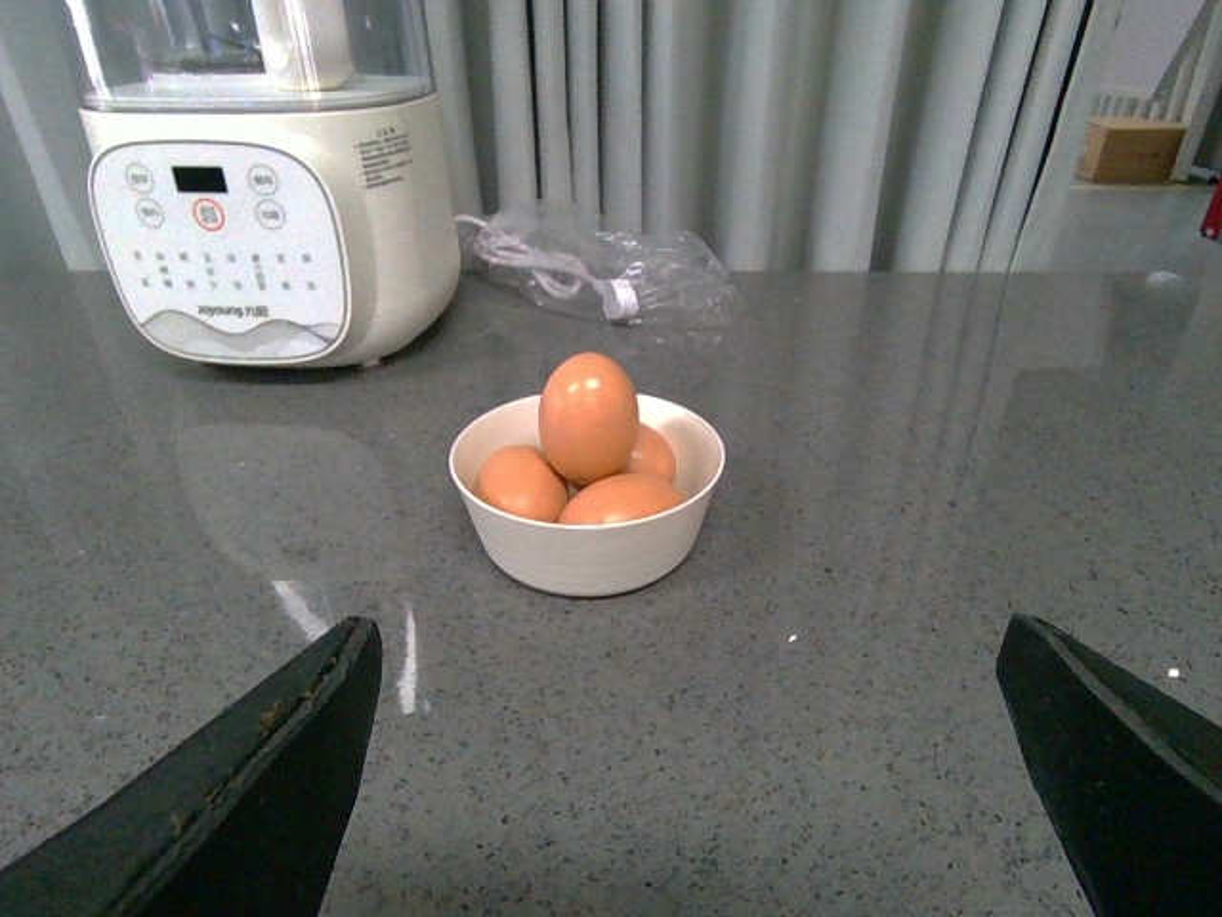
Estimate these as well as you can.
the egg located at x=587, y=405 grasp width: 42 millimeters.
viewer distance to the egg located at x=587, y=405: 310 millimeters.
